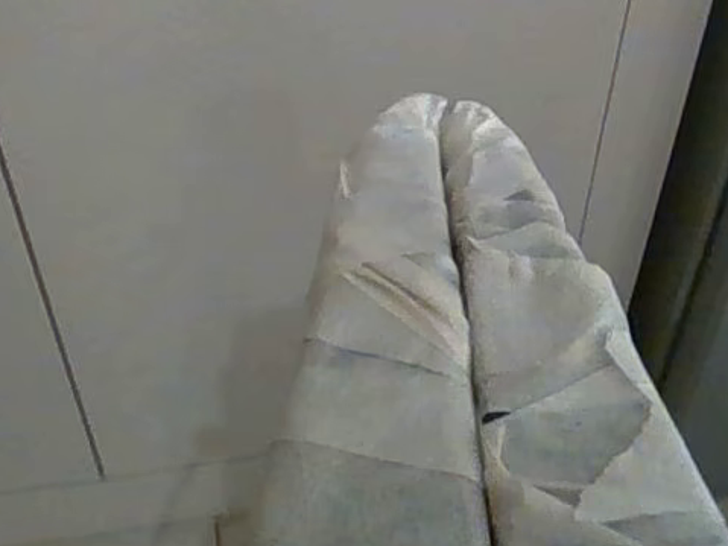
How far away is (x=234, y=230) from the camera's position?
2.873ft

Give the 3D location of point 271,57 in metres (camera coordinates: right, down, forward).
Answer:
(-0.071, -0.168, 0.749)

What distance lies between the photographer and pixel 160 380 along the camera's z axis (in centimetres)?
101.7

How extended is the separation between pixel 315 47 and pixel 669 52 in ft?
1.008

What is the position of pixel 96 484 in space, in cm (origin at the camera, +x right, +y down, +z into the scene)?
(-30.2, 23.6, 113.6)

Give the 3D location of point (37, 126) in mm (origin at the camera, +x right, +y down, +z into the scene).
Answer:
(-254, -115, 758)

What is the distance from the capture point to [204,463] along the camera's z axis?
1.144 meters

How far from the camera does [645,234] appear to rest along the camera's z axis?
3.282 ft

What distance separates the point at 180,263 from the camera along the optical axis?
0.898 meters

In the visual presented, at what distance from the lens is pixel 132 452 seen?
43.47 inches

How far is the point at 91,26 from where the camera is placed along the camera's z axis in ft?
2.298

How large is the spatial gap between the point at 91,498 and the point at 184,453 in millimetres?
129

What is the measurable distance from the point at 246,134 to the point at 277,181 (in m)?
0.058

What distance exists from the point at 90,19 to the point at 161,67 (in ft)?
0.217

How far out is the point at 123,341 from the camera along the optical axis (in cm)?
96.3

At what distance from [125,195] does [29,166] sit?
0.267 ft

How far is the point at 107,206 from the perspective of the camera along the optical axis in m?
0.829

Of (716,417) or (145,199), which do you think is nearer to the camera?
(145,199)

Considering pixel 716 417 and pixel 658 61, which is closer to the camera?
pixel 658 61

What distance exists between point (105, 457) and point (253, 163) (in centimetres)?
44.8
